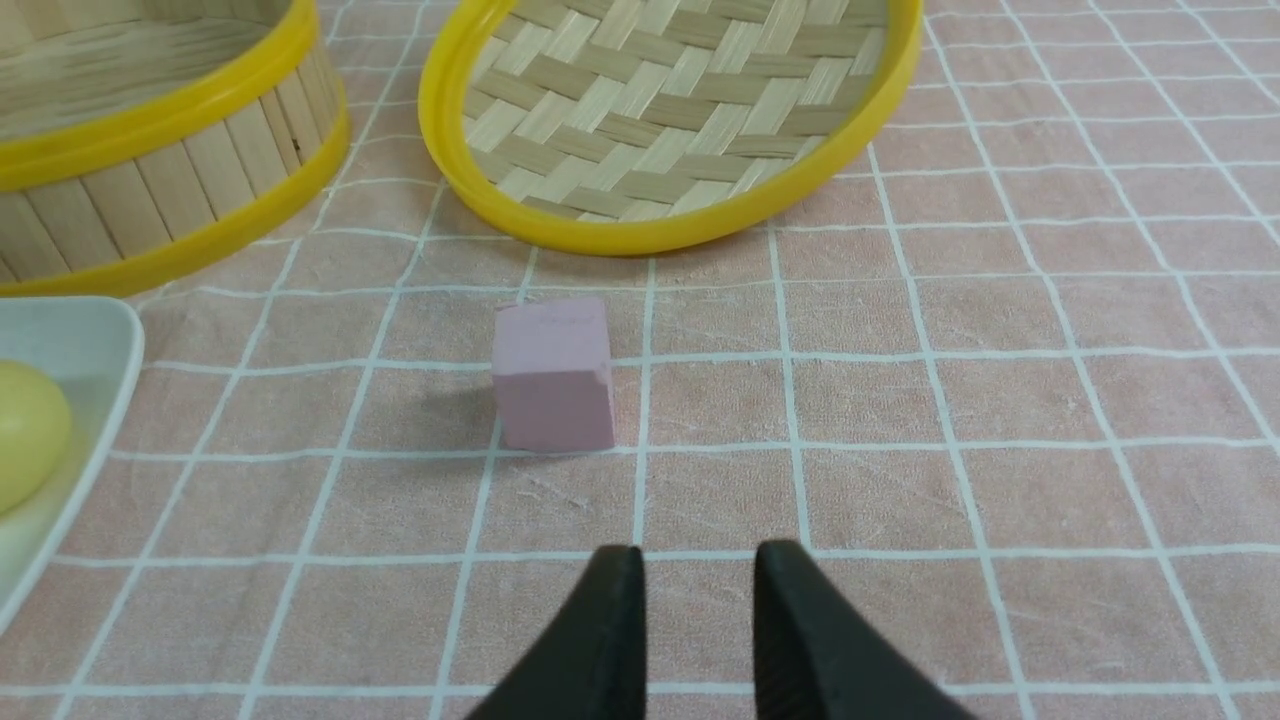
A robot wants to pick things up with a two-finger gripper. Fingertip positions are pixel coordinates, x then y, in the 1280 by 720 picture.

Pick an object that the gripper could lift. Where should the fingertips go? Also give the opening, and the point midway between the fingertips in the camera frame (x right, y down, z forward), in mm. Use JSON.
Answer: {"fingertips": [[474, 401], [647, 391]], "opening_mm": 56, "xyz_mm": [-32, 6, 292]}

